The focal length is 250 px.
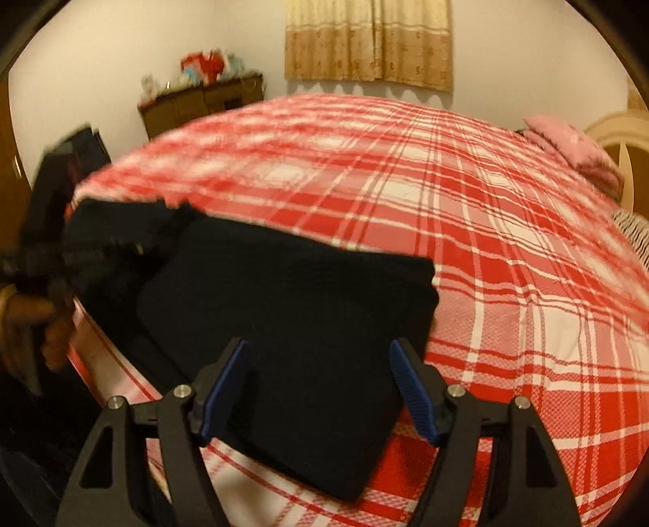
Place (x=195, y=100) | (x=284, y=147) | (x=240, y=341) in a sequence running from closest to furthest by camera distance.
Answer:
(x=240, y=341) < (x=284, y=147) < (x=195, y=100)

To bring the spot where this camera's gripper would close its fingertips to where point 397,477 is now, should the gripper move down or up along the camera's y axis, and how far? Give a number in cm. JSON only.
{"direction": "down", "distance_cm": 6.5}

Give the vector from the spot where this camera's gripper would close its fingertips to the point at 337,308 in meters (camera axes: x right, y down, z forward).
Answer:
(0.011, -0.018, 0.013)

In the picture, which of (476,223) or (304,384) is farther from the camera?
(476,223)

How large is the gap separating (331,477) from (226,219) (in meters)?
0.209

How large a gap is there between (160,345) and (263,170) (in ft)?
0.901

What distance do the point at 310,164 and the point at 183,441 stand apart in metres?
0.357

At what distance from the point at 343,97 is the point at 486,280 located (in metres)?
1.209

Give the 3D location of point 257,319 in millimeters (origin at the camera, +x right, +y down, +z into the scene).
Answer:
(-35, 26, 144)

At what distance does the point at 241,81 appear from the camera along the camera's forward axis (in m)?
1.730

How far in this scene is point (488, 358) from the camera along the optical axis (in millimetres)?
122

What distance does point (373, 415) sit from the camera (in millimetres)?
101

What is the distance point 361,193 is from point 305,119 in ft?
1.524

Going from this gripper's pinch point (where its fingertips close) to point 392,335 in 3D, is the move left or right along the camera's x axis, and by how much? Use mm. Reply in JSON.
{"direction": "right", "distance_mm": 39}

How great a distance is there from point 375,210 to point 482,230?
11.8cm

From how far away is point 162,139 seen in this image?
21.80 inches

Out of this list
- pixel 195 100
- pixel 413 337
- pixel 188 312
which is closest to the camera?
pixel 413 337

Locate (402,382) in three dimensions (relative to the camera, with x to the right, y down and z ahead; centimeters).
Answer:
(3.6, 4.5, 9.3)

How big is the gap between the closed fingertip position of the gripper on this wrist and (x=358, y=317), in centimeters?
2.7

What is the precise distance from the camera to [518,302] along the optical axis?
141mm

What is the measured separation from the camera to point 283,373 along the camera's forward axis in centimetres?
11.8

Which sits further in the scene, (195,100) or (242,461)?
(195,100)

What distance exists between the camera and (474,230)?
0.214 m

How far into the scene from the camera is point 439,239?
201 millimetres

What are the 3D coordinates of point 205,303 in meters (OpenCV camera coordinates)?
(-0.075, 0.018, 0.156)

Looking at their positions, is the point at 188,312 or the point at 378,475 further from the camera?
the point at 188,312

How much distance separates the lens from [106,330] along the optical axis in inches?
6.50
